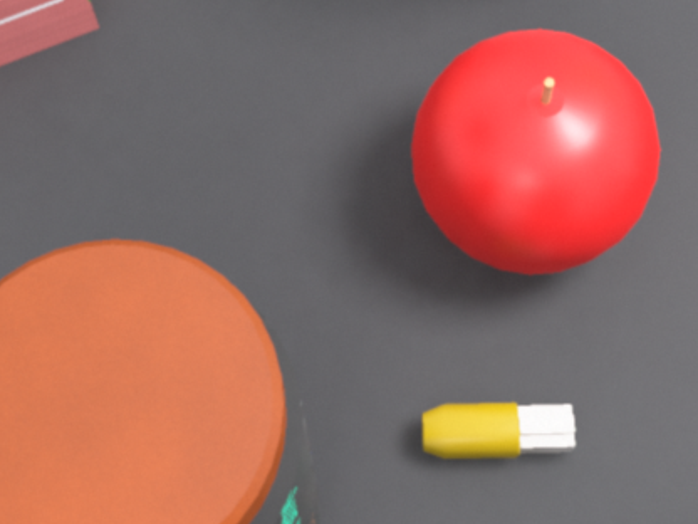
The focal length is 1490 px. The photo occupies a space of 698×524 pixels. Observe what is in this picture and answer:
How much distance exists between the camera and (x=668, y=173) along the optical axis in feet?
1.488

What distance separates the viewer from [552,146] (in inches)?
15.32

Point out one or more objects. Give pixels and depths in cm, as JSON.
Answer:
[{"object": "plug", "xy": [497, 430], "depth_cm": 41.2}, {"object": "jar", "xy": [128, 452], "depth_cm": 30.3}]

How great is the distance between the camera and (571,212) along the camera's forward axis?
0.393 metres

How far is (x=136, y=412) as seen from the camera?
1.003 ft

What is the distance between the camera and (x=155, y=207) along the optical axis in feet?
1.486

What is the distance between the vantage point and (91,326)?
31.2cm

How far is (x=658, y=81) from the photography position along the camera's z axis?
0.465 metres
